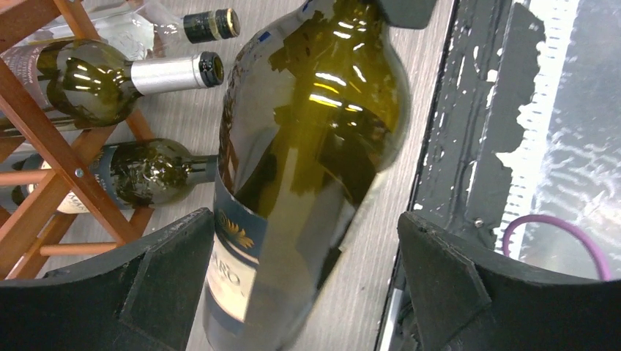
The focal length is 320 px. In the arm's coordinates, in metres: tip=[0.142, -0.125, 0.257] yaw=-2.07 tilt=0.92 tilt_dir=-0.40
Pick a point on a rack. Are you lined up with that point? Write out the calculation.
Rack: pixel (33, 229)
Spot straight below the gripper: (304, 215)
Gap right in the image ≈ -0.214 m
Gap up in the image ≈ -0.019 m
Image right, in the arm's axes = (cos(yaw), sin(yaw)) = (cos(-2.07), sin(-2.07)) = (-0.479, -0.878)
Image up, in the arm's axes = (-sin(yaw), cos(yaw)) = (0.878, -0.479)
Move = gap right × image right + gap up × image up = -0.214 × (-0.479, -0.878) + (-0.019) × (0.878, -0.479) = (0.086, 0.197) m
New position = tip + move = (0.142, -0.125) + (0.086, 0.197) = (0.228, 0.072) m
Length of the move = √(0.086² + 0.197²) = 0.215 m
Lined up (within 0.02 m)? 0.215 ≥ 0.02, so no
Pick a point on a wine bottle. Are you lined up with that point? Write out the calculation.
Wine bottle: pixel (147, 172)
Spot straight below the gripper: (304, 215)
Gap right in the image ≈ -0.180 m
Gap up in the image ≈ 0.029 m
Image right, in the arm's axes = (cos(yaw), sin(yaw)) = (cos(-2.07), sin(-2.07)) = (-0.479, -0.878)
Image up, in the arm's axes = (-sin(yaw), cos(yaw)) = (0.878, -0.479)
Move = gap right × image right + gap up × image up = -0.180 × (-0.479, -0.878) + 0.029 × (0.878, -0.479) = (0.112, 0.144) m
New position = tip + move = (0.142, -0.125) + (0.112, 0.144) = (0.254, 0.019) m
Length of the move = √(0.112² + 0.144²) = 0.182 m
Lined up (within 0.02 m)? 0.182 ≥ 0.02, so no
